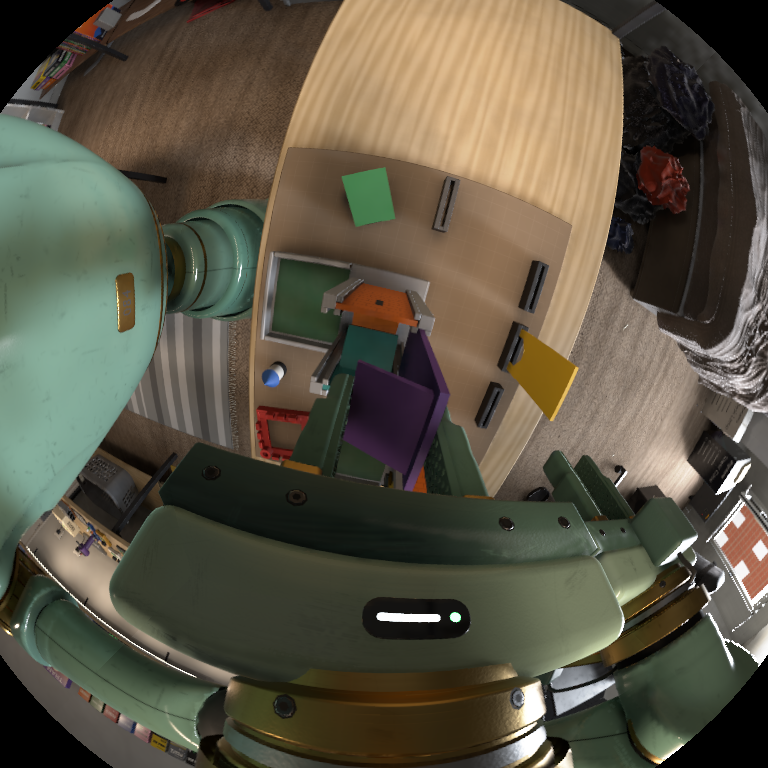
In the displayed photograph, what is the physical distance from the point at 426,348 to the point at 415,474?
6.8cm

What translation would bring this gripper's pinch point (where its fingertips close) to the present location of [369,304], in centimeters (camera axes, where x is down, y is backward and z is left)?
(-6.7, -5.1, 1.2)

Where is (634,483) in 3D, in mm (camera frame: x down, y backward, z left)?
(836, -1614, -2106)

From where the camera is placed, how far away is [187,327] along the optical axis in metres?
1.175

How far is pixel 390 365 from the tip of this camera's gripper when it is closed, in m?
0.103

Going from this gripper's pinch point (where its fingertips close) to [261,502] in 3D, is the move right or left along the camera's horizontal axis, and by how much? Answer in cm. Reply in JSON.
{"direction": "left", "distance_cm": 2.7}

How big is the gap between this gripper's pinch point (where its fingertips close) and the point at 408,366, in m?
0.058

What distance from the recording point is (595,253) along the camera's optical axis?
29.7cm

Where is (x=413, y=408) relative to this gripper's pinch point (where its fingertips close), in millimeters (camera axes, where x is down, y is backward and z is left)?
(2, 31, -11)

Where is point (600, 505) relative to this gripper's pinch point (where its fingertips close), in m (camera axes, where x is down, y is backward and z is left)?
(0.084, -0.004, -0.162)

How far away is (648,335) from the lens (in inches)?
43.34

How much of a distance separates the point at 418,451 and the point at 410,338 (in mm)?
123

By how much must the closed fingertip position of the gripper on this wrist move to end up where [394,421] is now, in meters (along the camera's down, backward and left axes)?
(0.009, 0.023, -0.003)

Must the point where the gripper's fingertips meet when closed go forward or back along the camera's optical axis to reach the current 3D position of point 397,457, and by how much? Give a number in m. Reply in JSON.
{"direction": "back", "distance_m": 0.018}

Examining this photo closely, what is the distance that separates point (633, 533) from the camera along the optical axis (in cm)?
9.9

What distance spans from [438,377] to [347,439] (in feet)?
0.199

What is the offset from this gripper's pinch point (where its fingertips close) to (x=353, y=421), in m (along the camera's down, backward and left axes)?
(0.011, 0.011, 0.017)

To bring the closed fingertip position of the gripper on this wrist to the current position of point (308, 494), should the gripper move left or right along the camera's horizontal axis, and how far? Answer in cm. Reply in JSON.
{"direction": "left", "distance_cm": 1.8}

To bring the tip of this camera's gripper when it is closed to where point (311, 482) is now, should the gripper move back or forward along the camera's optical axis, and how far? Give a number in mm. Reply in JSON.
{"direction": "back", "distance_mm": 92}

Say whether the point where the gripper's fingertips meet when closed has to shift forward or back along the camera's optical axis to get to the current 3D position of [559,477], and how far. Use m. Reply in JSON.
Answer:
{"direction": "forward", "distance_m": 0.021}
